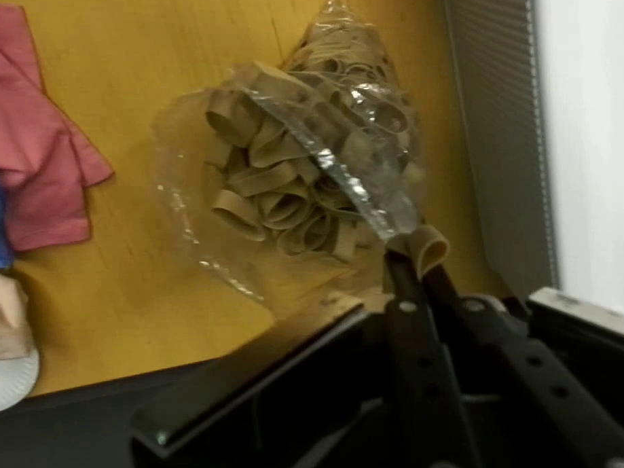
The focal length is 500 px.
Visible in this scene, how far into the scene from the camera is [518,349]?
98 millimetres

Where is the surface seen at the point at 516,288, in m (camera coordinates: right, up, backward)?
(0.182, -0.049, -0.439)

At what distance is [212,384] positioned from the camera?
0.314 feet

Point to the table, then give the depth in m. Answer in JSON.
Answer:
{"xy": [119, 283], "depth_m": 0.537}

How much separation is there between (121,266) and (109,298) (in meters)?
0.045

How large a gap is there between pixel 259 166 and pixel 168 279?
0.278m

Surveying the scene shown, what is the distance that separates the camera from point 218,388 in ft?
0.308

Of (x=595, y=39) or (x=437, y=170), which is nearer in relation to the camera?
(x=595, y=39)

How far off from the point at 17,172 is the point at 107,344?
24.1 cm

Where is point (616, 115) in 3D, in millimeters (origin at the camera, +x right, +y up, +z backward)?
(180, 70, -288)

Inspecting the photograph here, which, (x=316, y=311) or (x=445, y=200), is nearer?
(x=316, y=311)

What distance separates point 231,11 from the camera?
409 mm

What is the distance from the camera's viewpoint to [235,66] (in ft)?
1.410

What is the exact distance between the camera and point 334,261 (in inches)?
13.10

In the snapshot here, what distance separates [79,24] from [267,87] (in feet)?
0.857

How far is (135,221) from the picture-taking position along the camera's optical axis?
1.641 ft

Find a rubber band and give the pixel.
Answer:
(422,241)

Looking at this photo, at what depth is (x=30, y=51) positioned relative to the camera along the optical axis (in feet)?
1.371

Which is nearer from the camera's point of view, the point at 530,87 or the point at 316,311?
the point at 316,311
